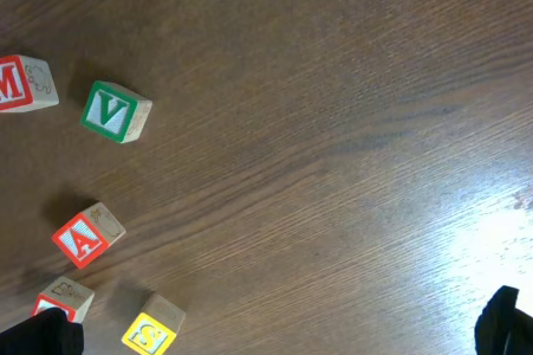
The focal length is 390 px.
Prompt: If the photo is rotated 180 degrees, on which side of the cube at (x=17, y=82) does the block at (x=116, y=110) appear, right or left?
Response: Left

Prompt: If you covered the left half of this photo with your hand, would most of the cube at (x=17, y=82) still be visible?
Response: No

